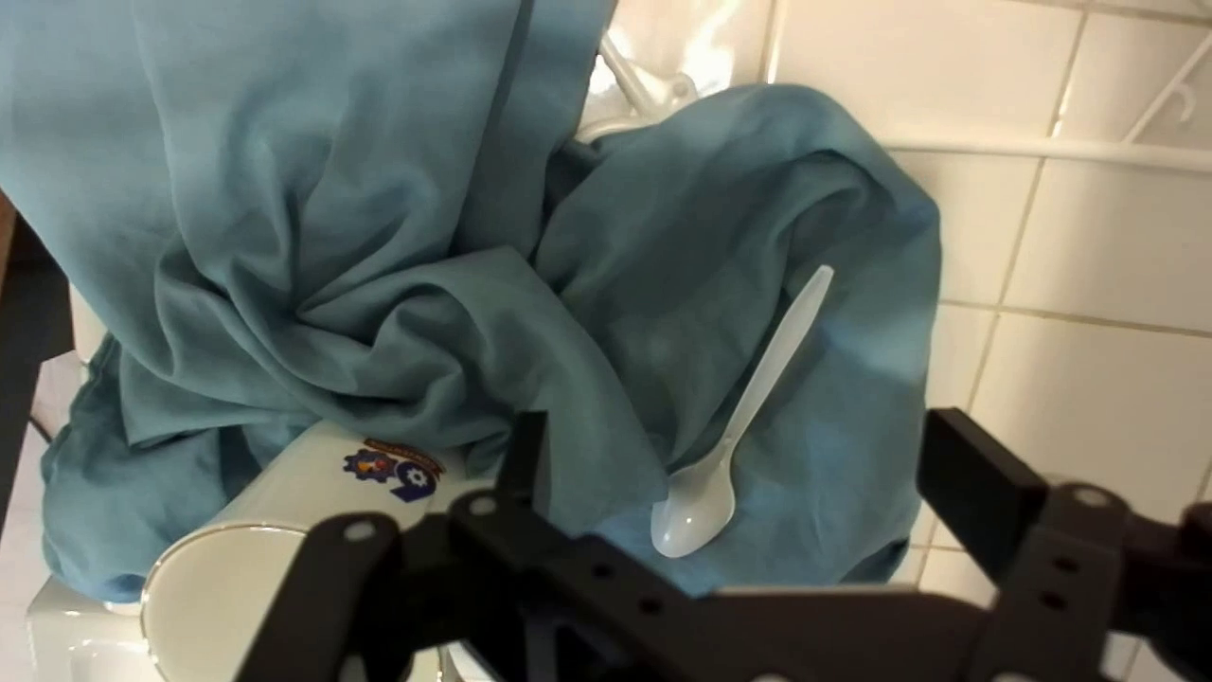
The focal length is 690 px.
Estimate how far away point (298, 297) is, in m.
0.24
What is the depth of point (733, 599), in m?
0.09
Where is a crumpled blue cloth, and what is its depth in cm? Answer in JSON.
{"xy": [360, 170], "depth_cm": 21.8}
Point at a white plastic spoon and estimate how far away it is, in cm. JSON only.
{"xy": [751, 402], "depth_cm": 26.9}
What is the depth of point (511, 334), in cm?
22.7
